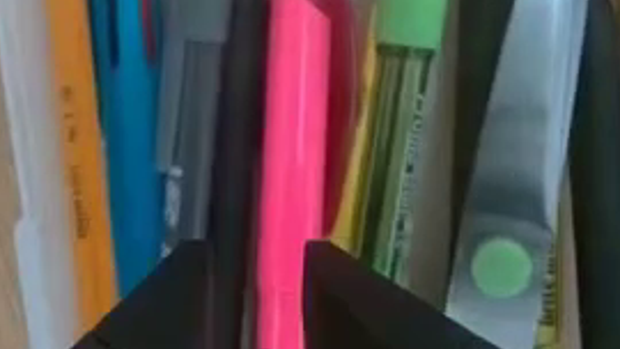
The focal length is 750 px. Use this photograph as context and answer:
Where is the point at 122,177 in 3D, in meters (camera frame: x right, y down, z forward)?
(-0.034, 0.001, 0.130)

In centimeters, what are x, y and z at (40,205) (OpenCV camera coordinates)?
(-5.6, 0.7, 14.8)

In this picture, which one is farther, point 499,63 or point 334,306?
point 499,63

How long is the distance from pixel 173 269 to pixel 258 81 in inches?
2.00

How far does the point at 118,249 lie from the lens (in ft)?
0.43

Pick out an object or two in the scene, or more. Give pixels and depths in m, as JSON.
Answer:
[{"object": "pens", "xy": [265, 95], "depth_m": 0.134}, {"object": "pink marker", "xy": [276, 216], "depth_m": 0.132}]

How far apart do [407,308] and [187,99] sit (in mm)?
61

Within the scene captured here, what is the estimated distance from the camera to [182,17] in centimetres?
12.8

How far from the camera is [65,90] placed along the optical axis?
126 mm

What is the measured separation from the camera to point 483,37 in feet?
0.45

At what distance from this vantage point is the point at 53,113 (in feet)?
0.48

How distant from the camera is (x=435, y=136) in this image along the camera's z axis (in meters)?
0.14

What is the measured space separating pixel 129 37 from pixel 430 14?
5.3 cm

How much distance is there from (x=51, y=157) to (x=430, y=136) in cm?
7.5

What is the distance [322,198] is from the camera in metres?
0.14

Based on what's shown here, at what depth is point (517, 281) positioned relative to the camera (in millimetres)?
140
